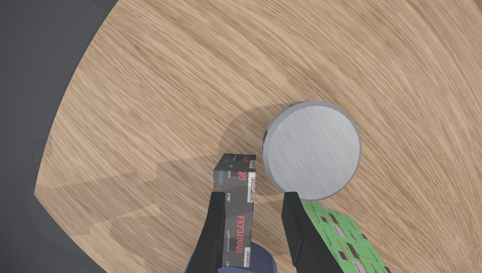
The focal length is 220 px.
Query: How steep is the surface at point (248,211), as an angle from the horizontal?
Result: About 0 deg
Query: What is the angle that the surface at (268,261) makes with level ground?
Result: About 90 deg
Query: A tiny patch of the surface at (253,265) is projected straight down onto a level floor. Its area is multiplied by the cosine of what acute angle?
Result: About 90 deg
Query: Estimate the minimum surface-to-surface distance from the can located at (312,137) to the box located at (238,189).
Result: About 0.006 meters
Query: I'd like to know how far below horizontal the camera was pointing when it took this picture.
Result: About 80 deg
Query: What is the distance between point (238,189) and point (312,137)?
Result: About 0.069 meters
